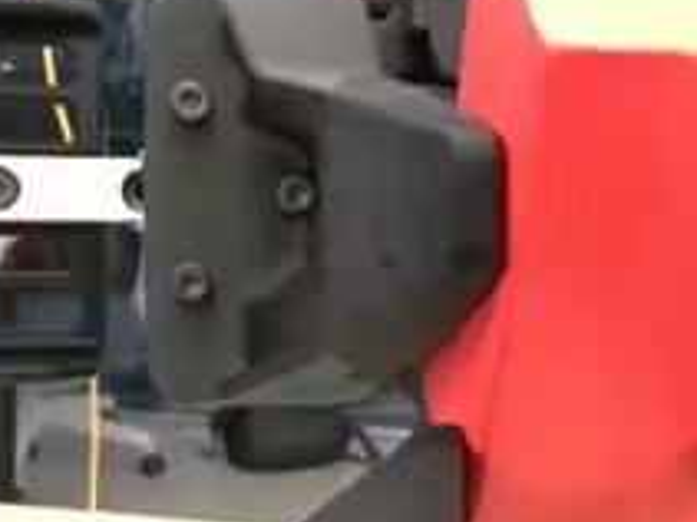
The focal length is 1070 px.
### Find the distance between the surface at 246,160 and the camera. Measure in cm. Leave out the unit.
15.4

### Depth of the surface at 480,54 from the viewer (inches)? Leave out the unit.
3.9

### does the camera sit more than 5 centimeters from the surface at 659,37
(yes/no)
Yes.

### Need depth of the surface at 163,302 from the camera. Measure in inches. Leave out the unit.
6.5

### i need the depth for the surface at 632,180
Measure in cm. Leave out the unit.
8.7

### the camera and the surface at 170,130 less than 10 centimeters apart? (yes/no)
No.

